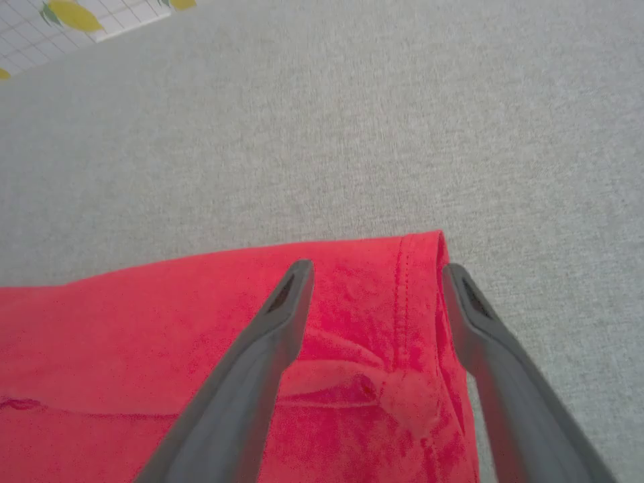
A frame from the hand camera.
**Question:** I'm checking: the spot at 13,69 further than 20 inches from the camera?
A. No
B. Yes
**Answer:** B

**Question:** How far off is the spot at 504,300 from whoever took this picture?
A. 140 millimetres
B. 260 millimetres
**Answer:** A

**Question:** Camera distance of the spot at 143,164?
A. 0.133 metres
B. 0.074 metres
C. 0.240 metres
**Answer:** C

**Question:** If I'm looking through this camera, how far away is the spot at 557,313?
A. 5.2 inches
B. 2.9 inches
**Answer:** A

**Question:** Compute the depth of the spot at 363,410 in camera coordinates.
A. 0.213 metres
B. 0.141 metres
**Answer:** B

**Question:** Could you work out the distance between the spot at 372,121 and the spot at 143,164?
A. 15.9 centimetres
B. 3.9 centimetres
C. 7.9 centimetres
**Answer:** A

